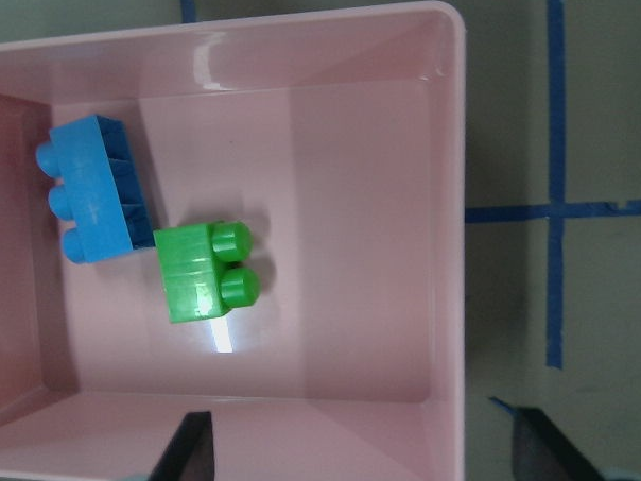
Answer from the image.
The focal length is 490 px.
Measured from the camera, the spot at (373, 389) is 34.5 cm away.
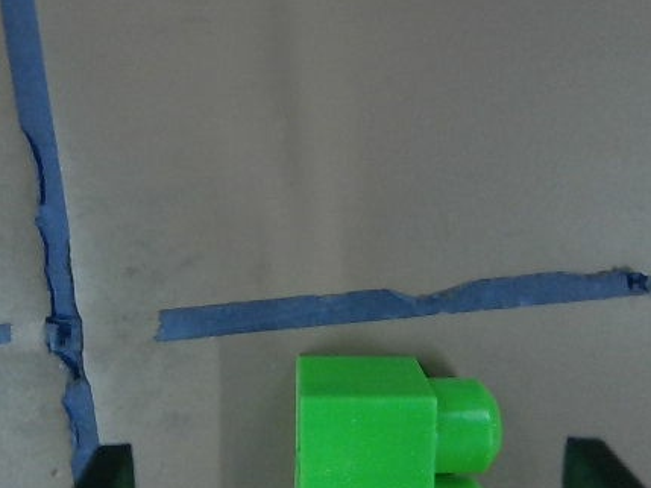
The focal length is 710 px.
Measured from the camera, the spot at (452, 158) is 21.3 cm away.
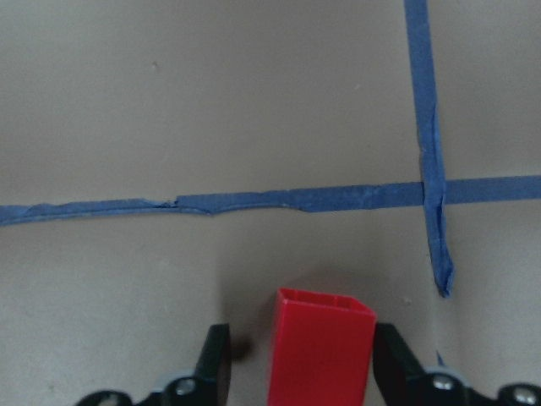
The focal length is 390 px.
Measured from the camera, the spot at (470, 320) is 16.1 cm away.
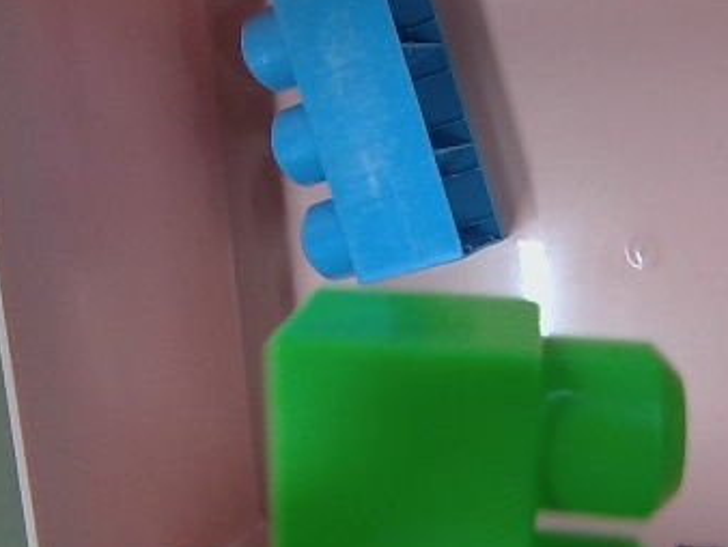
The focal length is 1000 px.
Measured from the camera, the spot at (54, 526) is 30.1 cm away.
